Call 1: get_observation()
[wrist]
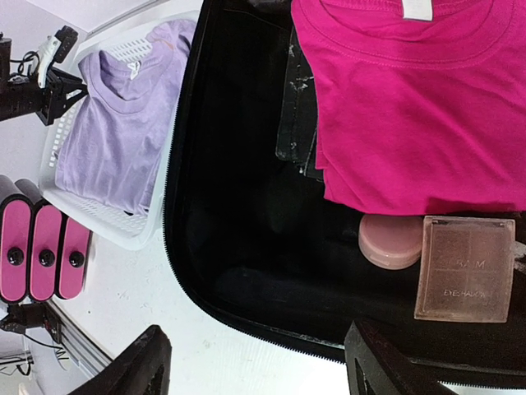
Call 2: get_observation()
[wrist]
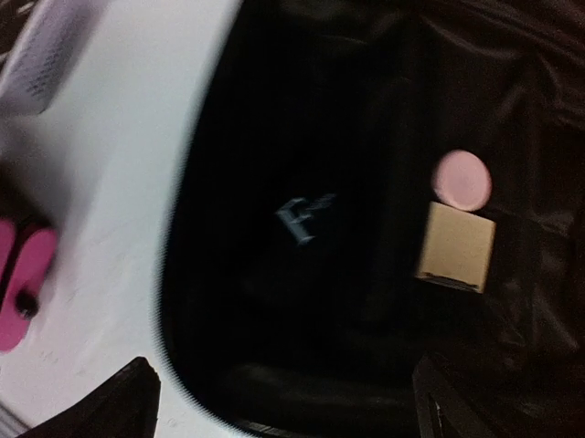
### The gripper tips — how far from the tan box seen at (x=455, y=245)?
21.3 cm

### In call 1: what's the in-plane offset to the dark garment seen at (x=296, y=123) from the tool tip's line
3.3 cm right, then 4.1 cm up

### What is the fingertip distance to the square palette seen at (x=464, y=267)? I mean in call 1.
14.0 cm

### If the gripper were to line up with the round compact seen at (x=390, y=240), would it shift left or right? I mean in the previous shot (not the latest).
right

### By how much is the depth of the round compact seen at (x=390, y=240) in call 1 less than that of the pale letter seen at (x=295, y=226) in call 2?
6.9 cm

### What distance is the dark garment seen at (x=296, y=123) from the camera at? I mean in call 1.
23.5 cm

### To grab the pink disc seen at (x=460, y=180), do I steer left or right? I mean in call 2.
right

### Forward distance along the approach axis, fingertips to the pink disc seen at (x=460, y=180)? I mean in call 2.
17.7 cm

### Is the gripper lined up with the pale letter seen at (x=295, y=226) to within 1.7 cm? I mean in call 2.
no

